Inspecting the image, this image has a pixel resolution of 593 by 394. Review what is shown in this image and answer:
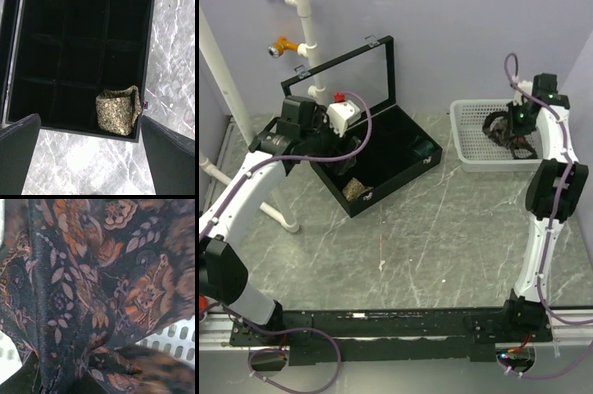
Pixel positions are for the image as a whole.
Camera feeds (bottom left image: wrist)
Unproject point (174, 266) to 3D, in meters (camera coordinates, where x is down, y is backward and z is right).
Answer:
(-0.020, -0.222, 0.052)

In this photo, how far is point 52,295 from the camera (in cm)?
9.5

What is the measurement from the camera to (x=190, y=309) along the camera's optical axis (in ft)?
0.765

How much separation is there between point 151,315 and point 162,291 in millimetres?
18

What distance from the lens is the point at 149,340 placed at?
0.243 metres

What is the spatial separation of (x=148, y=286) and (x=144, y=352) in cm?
5.4

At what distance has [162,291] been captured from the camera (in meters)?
0.221

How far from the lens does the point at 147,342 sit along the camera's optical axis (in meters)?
0.243

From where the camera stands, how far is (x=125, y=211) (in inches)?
8.06

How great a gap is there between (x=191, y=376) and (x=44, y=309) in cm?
18.2

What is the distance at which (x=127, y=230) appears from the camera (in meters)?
0.205

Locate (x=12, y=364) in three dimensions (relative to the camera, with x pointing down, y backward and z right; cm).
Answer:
(5.6, -25.4, -7.1)

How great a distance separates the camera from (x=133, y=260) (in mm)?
208

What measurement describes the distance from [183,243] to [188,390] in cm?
10.7

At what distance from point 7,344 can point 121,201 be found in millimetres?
140

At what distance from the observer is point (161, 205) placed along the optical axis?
0.702ft

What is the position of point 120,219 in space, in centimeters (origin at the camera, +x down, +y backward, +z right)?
(-4.9, -20.3, 1.4)

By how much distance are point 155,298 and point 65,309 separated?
130mm
